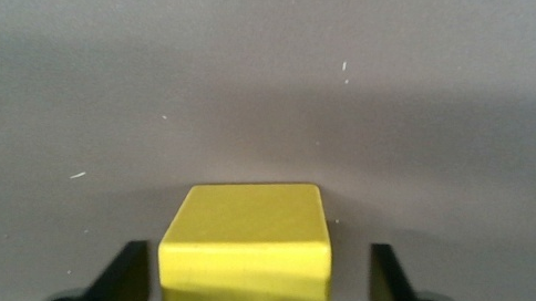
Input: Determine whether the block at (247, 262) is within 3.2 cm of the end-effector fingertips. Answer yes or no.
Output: no
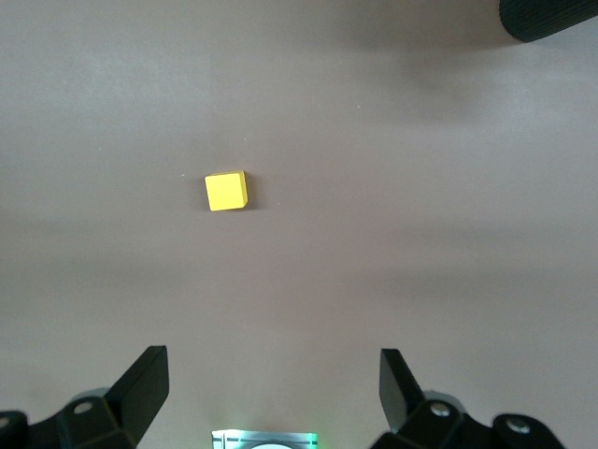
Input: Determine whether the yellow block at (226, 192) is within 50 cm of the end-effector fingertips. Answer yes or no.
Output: yes
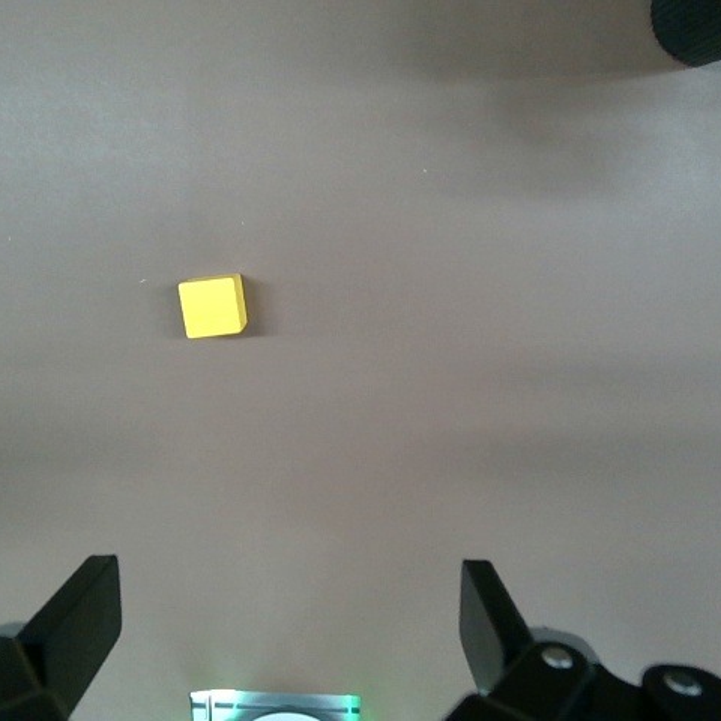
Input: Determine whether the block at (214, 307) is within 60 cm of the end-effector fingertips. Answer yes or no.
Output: yes
